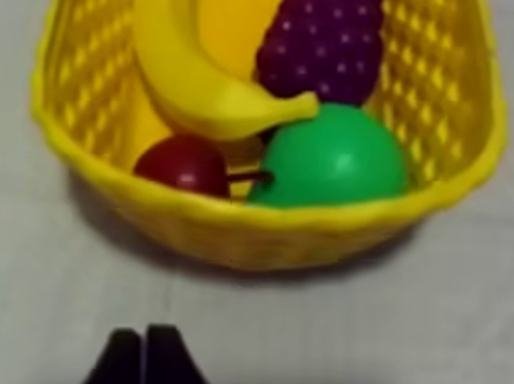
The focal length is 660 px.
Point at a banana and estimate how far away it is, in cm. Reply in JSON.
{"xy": [190, 61], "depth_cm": 32.2}
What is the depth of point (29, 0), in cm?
38.0
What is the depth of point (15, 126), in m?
0.345
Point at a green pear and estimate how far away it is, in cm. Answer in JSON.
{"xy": [328, 156], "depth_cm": 28.0}
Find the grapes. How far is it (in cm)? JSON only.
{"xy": [326, 27], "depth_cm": 31.2}
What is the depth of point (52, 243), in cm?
31.9
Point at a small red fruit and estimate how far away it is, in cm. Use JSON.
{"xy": [182, 163], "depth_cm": 28.3}
